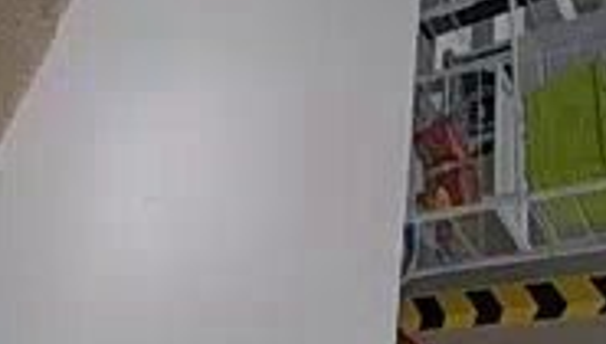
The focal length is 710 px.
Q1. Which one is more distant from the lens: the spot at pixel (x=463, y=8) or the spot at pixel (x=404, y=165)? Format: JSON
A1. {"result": "spot at pixel (x=463, y=8)"}

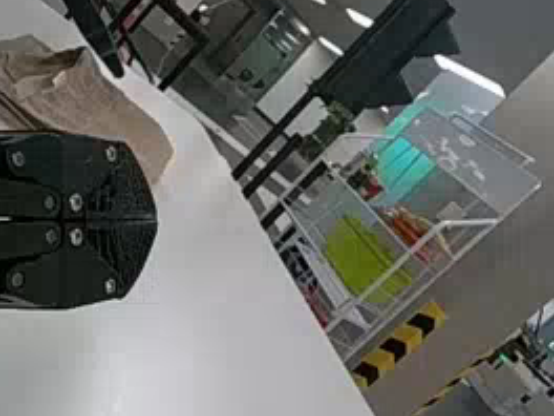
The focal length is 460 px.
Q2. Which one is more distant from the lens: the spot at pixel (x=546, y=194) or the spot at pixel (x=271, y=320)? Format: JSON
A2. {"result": "spot at pixel (x=546, y=194)"}

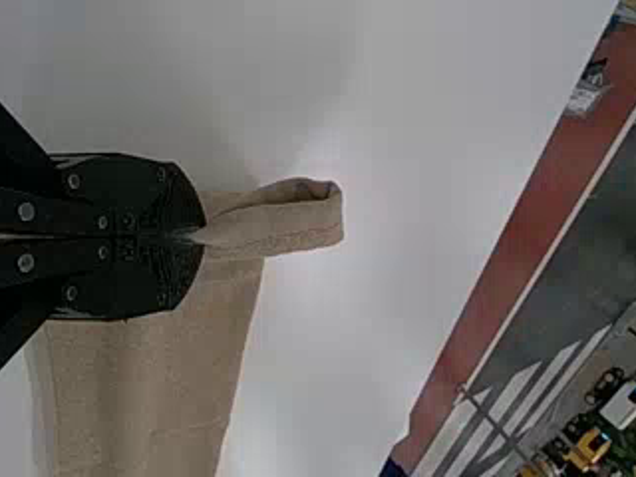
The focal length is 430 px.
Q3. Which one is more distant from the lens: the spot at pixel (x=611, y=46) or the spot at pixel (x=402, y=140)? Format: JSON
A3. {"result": "spot at pixel (x=611, y=46)"}

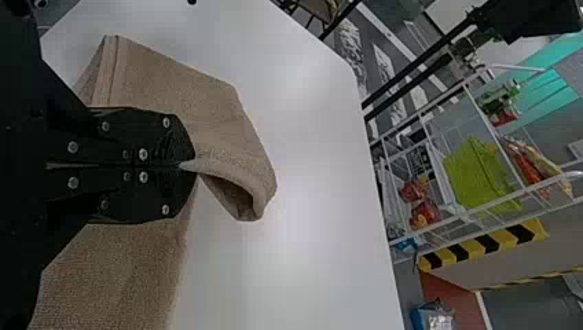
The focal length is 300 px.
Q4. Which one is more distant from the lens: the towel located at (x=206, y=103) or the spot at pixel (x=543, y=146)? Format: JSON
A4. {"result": "spot at pixel (x=543, y=146)"}

